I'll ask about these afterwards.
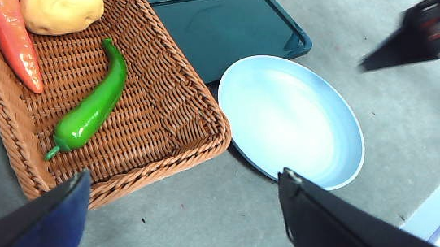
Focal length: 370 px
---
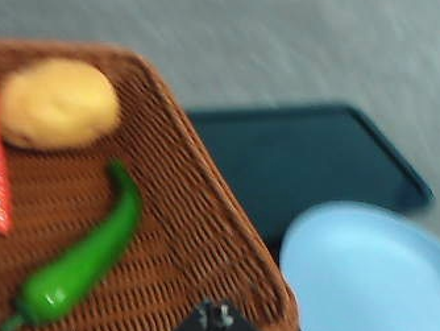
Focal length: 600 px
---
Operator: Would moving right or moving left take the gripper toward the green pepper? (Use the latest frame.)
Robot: left
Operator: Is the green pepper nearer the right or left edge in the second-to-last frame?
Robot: left
